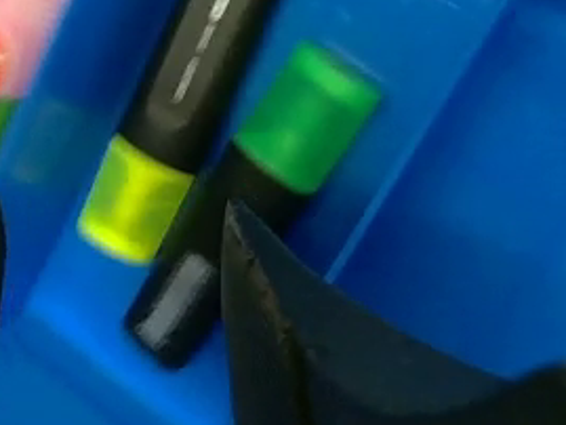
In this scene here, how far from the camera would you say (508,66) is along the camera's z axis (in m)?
0.21

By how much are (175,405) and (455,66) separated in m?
0.14

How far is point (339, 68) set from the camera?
0.22 metres

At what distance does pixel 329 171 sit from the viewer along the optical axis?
224 mm

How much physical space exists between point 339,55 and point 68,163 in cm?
8.5

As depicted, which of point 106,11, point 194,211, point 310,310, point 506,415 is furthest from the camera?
point 194,211

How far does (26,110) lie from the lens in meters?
0.20

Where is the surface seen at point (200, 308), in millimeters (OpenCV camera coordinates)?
(-24, 27, 240)

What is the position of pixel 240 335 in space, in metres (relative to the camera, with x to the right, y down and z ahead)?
(-0.006, 0.017, 0.116)

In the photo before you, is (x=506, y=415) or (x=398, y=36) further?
(x=398, y=36)

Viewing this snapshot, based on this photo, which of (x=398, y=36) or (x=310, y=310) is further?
(x=398, y=36)

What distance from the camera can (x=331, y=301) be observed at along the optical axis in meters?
0.10

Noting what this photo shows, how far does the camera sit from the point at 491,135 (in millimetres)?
219

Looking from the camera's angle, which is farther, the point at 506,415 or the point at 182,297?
the point at 182,297

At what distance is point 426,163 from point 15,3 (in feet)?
0.38

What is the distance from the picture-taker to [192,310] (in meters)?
0.24

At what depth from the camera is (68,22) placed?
19.0 centimetres

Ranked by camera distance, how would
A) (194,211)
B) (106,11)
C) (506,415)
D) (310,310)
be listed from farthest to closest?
(194,211)
(106,11)
(310,310)
(506,415)

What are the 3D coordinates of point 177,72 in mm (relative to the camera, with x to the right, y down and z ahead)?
(-29, -38, 222)

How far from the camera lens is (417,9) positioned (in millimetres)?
216

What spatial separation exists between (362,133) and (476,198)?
33 millimetres

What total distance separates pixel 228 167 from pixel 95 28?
52 millimetres

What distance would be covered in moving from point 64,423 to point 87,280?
0.150 feet
